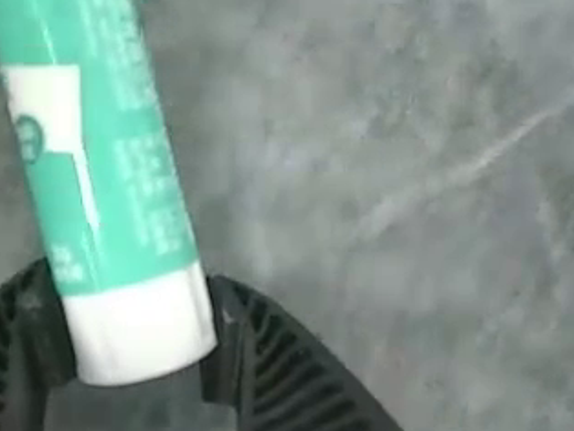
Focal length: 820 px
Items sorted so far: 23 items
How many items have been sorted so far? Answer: So far, 23 items have been sorted.
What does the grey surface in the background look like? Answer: It is mottled in shades of grey with a pale streak running across it.
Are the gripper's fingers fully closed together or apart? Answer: Apart, with the tube between them
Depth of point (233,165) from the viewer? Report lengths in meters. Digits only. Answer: 0.13
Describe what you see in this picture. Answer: A black gripper is around the white end of a green and white tube that looks like a glue stick, above a mottled grey surface.
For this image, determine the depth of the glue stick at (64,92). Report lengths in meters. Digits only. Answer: 0.10
